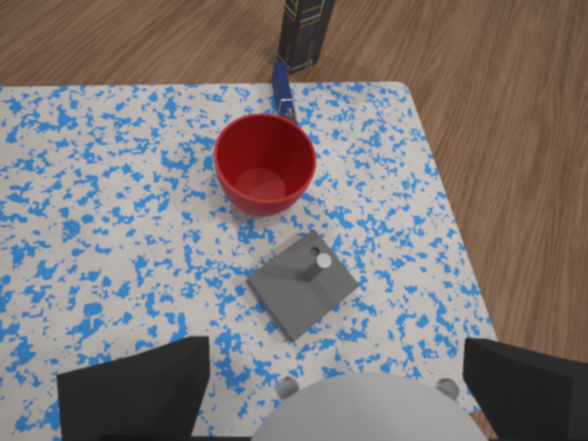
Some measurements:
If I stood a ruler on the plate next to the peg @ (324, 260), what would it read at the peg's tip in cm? around 5cm
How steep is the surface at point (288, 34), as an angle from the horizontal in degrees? around 90°
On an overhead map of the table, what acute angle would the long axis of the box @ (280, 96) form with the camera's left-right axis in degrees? around 80°
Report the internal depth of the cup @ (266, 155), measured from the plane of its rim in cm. around 5cm
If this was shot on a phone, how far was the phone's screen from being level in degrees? around 23°
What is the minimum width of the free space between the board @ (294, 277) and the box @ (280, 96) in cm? around 9cm
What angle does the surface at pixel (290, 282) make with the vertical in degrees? around 90°
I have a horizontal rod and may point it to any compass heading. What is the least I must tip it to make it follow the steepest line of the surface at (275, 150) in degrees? around 74°
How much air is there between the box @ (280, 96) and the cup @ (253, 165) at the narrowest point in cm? around 2cm
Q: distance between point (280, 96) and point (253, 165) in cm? around 6cm
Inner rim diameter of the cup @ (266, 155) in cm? around 6cm
